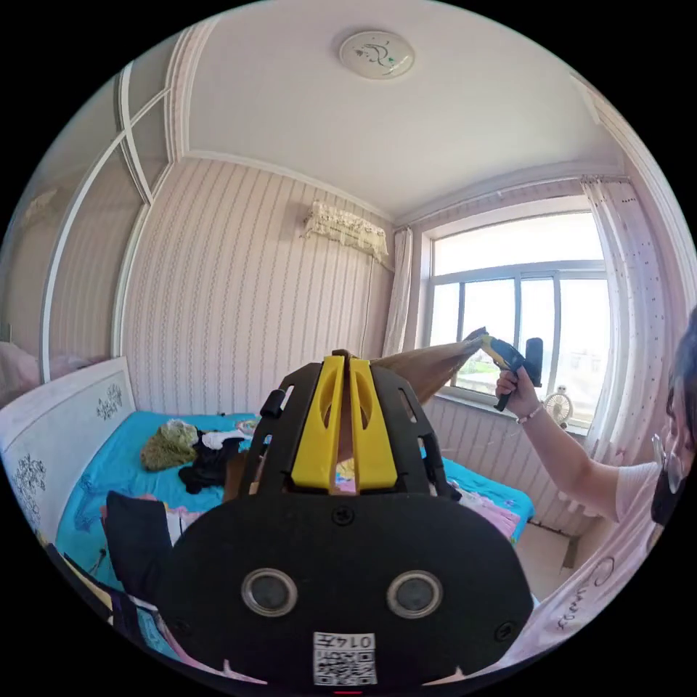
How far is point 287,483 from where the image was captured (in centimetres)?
6.1

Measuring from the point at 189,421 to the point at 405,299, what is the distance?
2.540 m

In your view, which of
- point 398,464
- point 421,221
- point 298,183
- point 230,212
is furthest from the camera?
point 421,221

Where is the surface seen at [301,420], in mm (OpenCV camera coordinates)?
(-20, 26, 78)

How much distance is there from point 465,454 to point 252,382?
2.154 meters

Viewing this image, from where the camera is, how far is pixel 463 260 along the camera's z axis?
77.36 inches

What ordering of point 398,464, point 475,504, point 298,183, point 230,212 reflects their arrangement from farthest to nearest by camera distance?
point 298,183 > point 230,212 > point 475,504 > point 398,464

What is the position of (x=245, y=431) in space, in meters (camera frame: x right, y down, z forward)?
(-0.824, 0.593, 1.413)

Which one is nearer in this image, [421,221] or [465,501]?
[465,501]

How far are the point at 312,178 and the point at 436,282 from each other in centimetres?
186.2

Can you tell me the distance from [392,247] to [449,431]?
2318 mm

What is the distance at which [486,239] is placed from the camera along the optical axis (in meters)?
1.705

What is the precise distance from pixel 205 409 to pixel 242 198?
6.552 ft

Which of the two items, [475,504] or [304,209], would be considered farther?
[304,209]

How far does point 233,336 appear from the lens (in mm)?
1639

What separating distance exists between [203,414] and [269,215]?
196.2 cm

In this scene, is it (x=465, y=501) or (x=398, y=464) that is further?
(x=465, y=501)

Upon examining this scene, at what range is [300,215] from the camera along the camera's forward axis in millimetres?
1762

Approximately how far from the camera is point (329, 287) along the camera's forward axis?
209.5cm

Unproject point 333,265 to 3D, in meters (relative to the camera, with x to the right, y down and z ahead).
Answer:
(-0.189, -0.970, 2.075)

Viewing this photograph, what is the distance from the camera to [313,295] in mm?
2007

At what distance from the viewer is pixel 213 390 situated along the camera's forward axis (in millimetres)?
1588

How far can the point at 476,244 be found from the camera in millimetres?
1811
